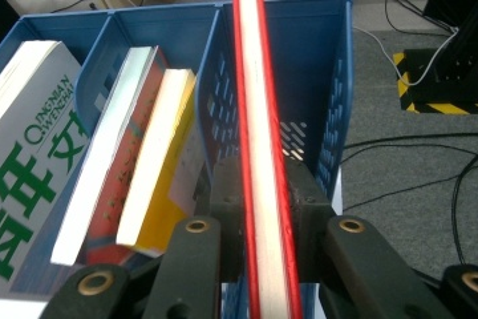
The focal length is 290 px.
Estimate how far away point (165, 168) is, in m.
0.20
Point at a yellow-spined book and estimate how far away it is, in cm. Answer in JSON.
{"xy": [161, 201], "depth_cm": 20.3}
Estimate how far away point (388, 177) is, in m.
1.04
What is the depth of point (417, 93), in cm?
115.4
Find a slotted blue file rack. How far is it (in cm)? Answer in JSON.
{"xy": [310, 24], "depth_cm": 19.8}
